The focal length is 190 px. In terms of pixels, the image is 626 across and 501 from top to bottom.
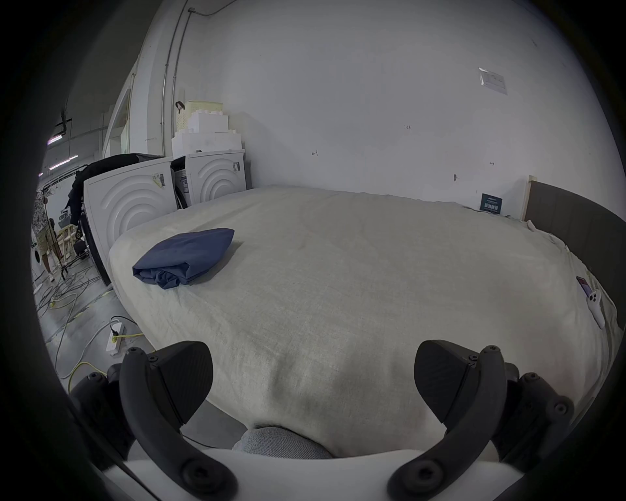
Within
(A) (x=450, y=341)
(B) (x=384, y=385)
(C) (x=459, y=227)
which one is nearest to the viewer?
(B) (x=384, y=385)

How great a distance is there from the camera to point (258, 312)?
23.9cm

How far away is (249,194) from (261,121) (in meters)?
0.767

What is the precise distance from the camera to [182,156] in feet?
2.831

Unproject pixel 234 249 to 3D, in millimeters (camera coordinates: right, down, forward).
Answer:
(-184, -3, 403)

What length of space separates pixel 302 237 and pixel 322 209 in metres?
0.255

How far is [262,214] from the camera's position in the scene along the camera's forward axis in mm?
639

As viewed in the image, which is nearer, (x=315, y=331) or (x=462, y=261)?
(x=315, y=331)

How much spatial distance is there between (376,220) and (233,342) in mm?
516

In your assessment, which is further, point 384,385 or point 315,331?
point 315,331

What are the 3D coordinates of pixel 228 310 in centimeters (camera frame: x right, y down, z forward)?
(-12.4, 8.5, 24.0)

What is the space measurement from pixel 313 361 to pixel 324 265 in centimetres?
19.0

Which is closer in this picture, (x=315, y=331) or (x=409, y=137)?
(x=315, y=331)

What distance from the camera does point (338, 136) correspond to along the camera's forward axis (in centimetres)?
110.5

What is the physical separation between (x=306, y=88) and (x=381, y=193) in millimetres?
962

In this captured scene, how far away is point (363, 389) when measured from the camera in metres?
0.144

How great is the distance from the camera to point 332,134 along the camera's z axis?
43.85 inches

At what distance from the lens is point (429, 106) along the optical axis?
765 mm

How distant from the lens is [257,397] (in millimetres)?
141

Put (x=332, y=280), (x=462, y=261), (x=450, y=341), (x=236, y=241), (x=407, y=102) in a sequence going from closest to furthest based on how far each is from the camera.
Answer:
(x=450, y=341)
(x=332, y=280)
(x=462, y=261)
(x=236, y=241)
(x=407, y=102)

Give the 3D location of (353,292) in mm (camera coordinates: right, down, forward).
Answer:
(61, 63, 275)

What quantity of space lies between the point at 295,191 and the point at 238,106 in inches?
45.09

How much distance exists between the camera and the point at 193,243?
13.64 inches
